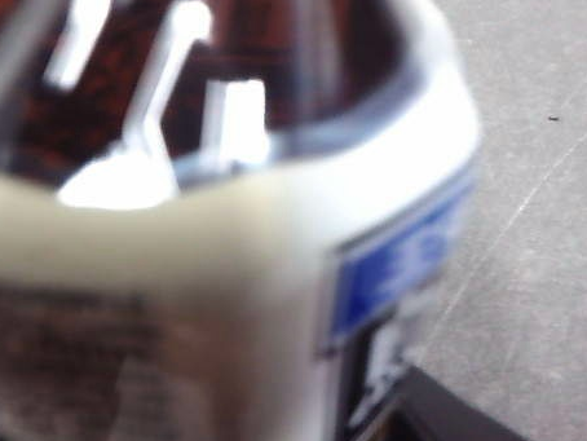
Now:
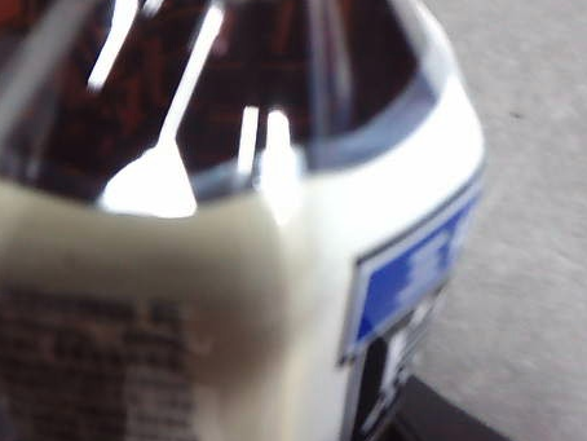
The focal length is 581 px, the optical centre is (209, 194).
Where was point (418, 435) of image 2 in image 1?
on the gripper
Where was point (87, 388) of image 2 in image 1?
on the gripper
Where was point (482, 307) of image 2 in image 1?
[506, 316]
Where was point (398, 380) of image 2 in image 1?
on the gripper
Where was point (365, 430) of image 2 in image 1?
on the gripper
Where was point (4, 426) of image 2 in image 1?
on the gripper
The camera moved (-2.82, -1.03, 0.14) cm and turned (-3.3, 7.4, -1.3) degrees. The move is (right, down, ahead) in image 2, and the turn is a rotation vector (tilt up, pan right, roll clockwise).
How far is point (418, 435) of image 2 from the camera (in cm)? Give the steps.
In image 1: it moves with the camera, so can't triangulate
Depth ≈ 7.7 cm
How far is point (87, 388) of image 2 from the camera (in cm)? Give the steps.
In image 1: it moves with the camera, so can't triangulate
Depth ≈ 6.3 cm
